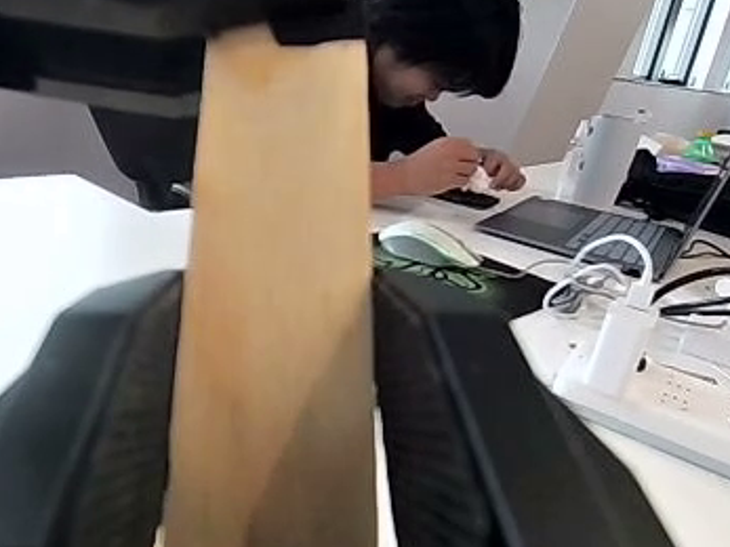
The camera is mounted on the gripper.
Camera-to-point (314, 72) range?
Around 4 inches.
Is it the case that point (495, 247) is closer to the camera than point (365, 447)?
no
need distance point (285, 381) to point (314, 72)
Around 2 inches, point to point.
